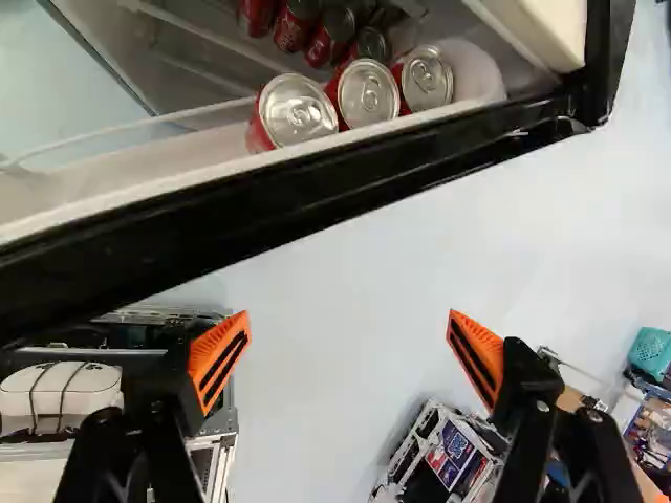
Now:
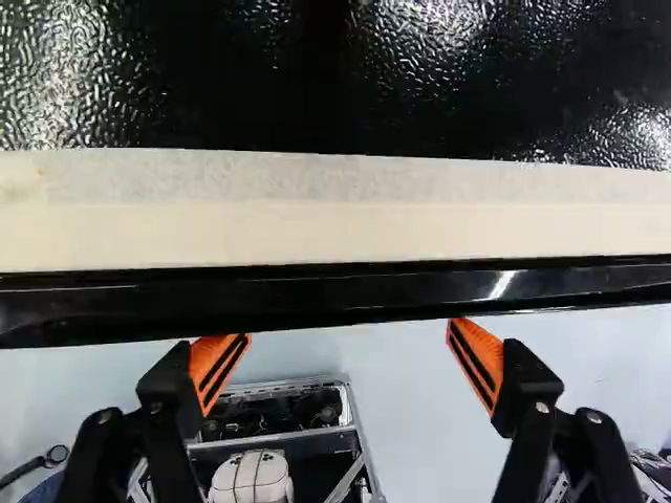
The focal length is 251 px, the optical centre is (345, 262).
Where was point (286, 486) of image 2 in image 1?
[115, 397]
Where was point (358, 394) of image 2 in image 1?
hidden
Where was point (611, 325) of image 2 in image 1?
[472, 308]
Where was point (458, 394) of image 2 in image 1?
[341, 348]
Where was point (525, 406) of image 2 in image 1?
on the gripper
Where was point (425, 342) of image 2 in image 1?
[321, 292]
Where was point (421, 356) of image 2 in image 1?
[315, 306]
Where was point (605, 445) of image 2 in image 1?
on the gripper
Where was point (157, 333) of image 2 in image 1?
out of view
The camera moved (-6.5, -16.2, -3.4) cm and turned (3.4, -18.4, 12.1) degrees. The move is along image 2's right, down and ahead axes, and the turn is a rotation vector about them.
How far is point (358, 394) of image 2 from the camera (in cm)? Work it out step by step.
Match in image 1: hidden, so can't triangulate
Depth by eye ~ 101.3 cm
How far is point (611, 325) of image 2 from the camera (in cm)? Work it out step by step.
Match in image 1: (472, 308)
Lens distortion: too large to triangulate
Depth by eye ~ 117.5 cm
